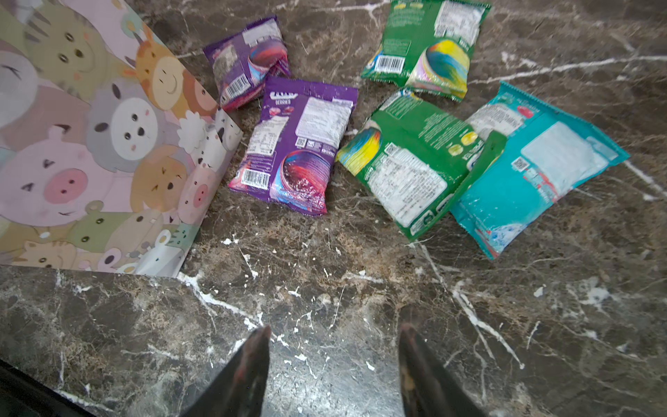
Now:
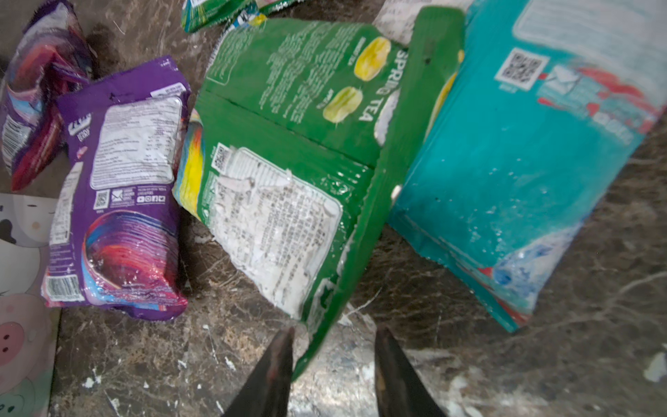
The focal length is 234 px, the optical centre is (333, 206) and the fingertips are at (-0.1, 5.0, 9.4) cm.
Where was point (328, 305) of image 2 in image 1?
[427, 221]
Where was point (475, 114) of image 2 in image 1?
[500, 173]
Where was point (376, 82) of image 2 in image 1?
[469, 147]
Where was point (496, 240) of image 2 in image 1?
[495, 220]
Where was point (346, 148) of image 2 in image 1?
[454, 165]
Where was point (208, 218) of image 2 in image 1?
[371, 172]
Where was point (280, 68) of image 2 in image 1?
[431, 125]
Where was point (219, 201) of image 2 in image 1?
[384, 166]
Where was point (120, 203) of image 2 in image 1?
[312, 148]
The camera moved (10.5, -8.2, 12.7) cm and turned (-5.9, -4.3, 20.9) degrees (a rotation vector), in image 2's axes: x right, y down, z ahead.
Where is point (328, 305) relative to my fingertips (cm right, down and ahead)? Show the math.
Same point in image 1: (427, 221)
Lens distortion: small
With the camera's turn undone = (427, 221) rotated by (5.9, 4.3, -20.9) degrees = (443, 158)
Shift in y = 158 - 305 = -147 px
Pixels from centre = 158 - 206 = -48 px
Depth = (focal length × move down - pixels from centre × move ahead) / shift = (234 × (-8.2) - (-48) × 12.7) / (-147) = (-1918.8 - (-609.6)) / (-147) = -1309.2 / (-147) = 8.9 cm
Right of the camera ≈ -0.2 cm
Down from the camera ≈ 3.5 cm
Offset = (right, down, depth) - fingertips = (-0.2, 3.5, 8.9) - (-0.1, 5.0, 9.4) = (-0.1, -1.5, -0.5) cm
Between the fingers? maybe
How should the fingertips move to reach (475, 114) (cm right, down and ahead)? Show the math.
Same point in image 1: (500, 173)
Lens distortion: small
With the camera's turn undone = (500, 173) rotated by (5.9, 4.3, -20.9) degrees = (504, 79)
Shift in y = 79 - 114 = -35 px
Pixels from centre = 79 - 206 = -127 px
Depth = (focal length × move down - pixels from centre × move ahead) / shift = (234 × (-8.2) - (-127) × 12.7) / (-35) = (-1918.8 - (-1612.9)) / (-35) = -305.9 / (-35) = 8.7 cm
Right of the camera ≈ 5.3 cm
Down from the camera ≈ -3.1 cm
Offset = (right, down, depth) - fingertips = (5.3, -3.1, 8.7) - (-0.1, 5.0, 9.4) = (5.4, -8.1, -0.7) cm
Between the fingers? no
